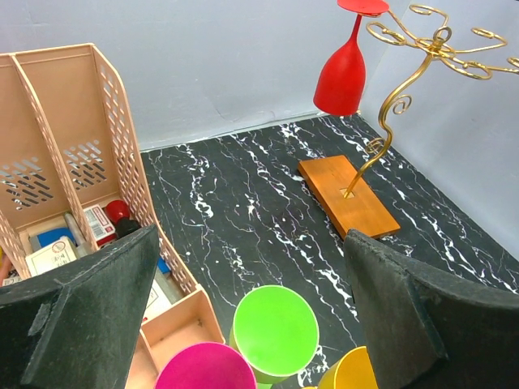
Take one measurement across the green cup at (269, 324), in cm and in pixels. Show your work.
Real span ≈ 8.1 cm
Opposite edges: (248, 293), (299, 369)
Apparent span = √((299 − 248)² + (369 − 293)²) = 92 px
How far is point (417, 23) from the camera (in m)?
0.751
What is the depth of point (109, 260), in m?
0.100
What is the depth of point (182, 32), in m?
0.556
